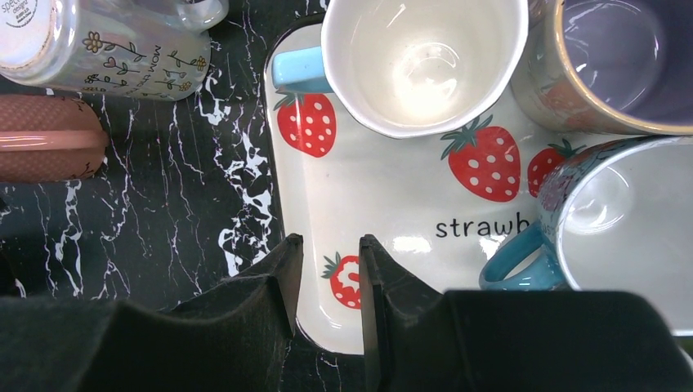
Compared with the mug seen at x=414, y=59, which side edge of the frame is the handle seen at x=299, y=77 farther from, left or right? Right
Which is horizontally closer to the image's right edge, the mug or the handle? The mug
